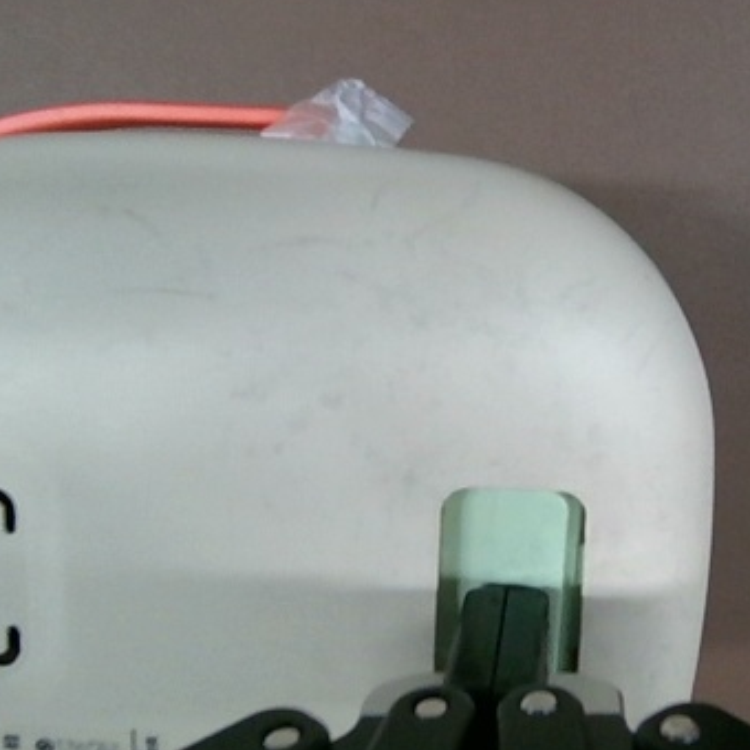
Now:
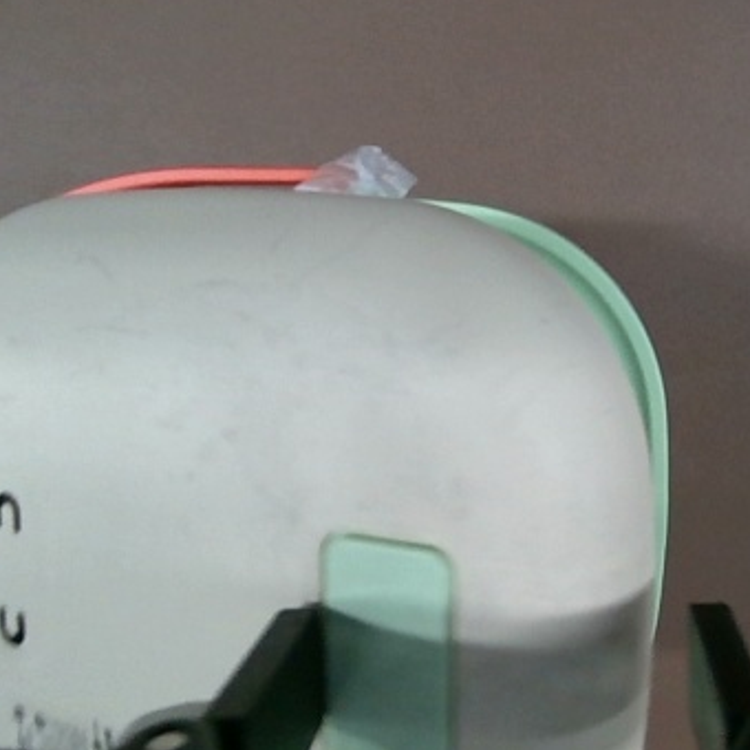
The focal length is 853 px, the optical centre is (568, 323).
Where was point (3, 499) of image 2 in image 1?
moved
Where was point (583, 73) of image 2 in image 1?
[597, 12]
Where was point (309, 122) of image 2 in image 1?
[280, 64]
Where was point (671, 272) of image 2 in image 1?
[694, 242]
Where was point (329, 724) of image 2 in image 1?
moved
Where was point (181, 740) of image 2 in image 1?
on the gripper
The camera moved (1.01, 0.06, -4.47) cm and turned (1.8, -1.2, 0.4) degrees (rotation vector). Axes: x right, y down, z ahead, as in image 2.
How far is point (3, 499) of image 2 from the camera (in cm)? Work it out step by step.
Same point in image 1: it moved, so can't triangulate
Estimated depth ≈ 15.6 cm
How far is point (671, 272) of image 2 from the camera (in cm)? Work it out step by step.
Same point in image 1: (694, 242)
Lens distortion: small
Corrected for the turn = (694, 242) rotated by (-1.8, 1.2, -0.4) degrees = (711, 268)
Shift in x = 711 - 671 = 40 px
Pixels from centre = 711 - 568 = 143 px
Depth = (focal length × move right - pixels from centre × move ahead) / shift = (853 × 1.01 - 143 × (-4.47)) / 40 = (861.53 - (-639.21)) / 40 = 1500.74 / 40 = 37.5 cm
